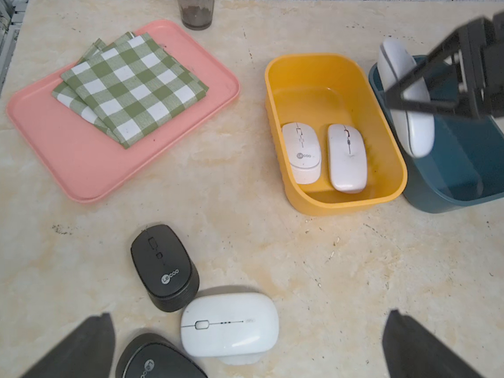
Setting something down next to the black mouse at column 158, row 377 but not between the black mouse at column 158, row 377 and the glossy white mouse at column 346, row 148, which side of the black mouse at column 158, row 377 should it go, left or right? Left
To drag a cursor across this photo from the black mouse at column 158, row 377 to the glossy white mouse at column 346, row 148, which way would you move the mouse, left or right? Right
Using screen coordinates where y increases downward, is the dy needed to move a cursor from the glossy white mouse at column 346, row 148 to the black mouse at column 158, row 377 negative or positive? Positive
